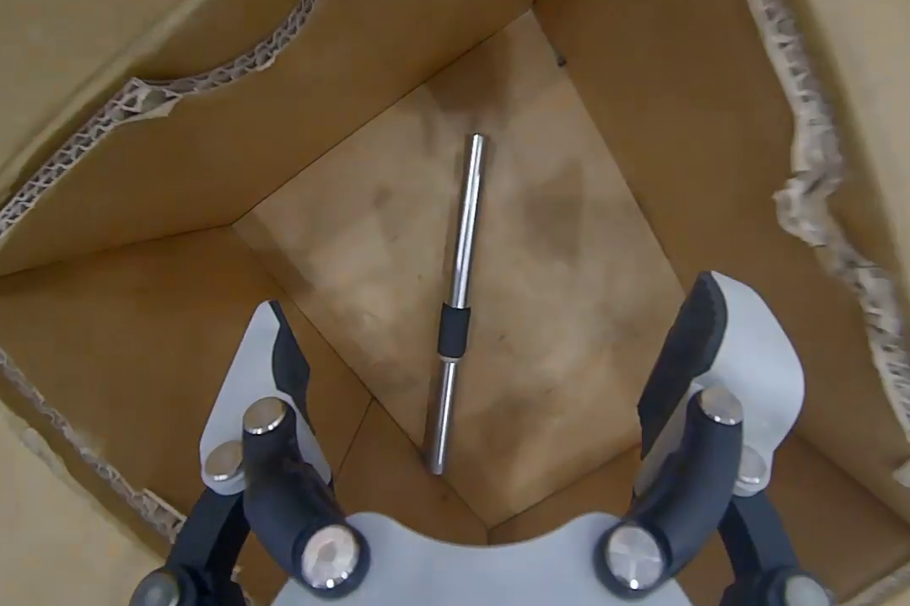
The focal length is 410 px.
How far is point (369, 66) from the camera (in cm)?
16.5
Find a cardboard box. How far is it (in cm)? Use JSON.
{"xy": [234, 88], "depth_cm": 11.9}
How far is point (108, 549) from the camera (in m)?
0.12
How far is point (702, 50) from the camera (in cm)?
12.1
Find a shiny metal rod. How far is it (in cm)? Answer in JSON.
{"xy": [455, 311], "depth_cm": 25.5}
